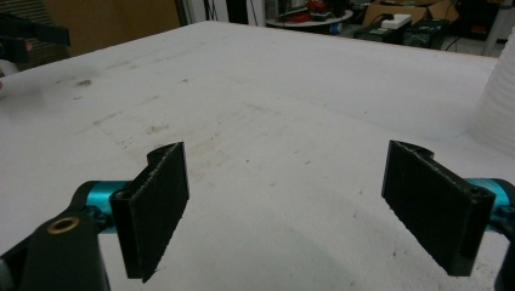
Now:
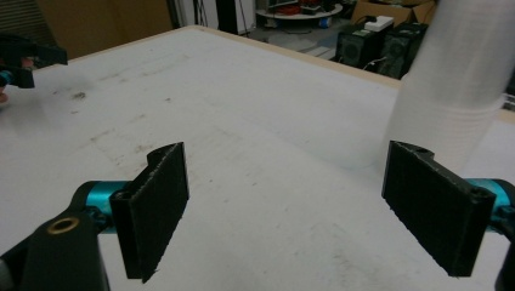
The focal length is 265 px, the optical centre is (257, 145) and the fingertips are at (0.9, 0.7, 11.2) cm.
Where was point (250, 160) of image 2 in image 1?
[296, 135]
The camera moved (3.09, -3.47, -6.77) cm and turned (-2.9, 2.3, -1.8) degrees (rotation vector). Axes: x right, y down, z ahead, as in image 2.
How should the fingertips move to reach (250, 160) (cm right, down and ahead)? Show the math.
In image 1: (296, 135)
Lens distortion: small
Corrected for the turn = (296, 135) rotated by (2.9, -2.3, 1.8) degrees = (286, 123)
Disparity in y = 123 - 160 = -37 px
Pixels from centre = 123 - 145 = -22 px
Depth = (focal length · move down - pixels from centre · move ahead) / disparity = (265 · (-3.47) - (-22) · (-6.77)) / (-37) = (-919.55 - 148.94) / (-37) = -1068.49 / (-37) = 28.9 cm
Right of the camera = (x - centre x) · depth / focal length = (250 - 257) · 28.9 / 265 = -0.8 cm
Down from the camera = (y - centre y) · depth / focal length = (160 - 145) · 28.9 / 265 = 1.6 cm
From the fingertips = (right, down, depth) - fingertips = (-0.8, 1.6, 28.9) - (0.9, 0.7, 11.2) = (-1.7, 0.9, 17.7) cm
Between the fingers? no
